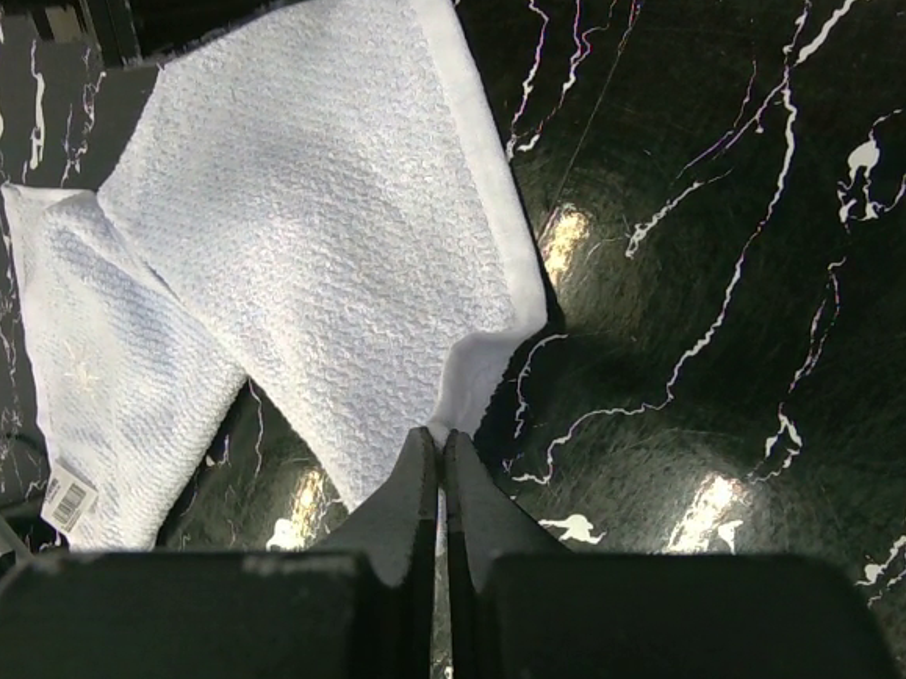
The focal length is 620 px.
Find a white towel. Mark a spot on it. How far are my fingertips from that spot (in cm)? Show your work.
Where the fingertips would meet: at (441, 445), depth ≈ 14.9 cm
White towel: at (305, 226), depth ≈ 22.0 cm
Forward = object depth − fingertip depth = 22.0 − 14.9 = 7.1 cm
Right of the fingertips ≈ -5.0 cm
Down from the fingertips ≈ -6.9 cm
Distance = √(forward² + right² + down²) = √(7.1² + (-5.0)² + (-6.9)²) = 11.1 cm
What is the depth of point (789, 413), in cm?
16.3
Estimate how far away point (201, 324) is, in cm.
25.1
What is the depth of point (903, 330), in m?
0.146
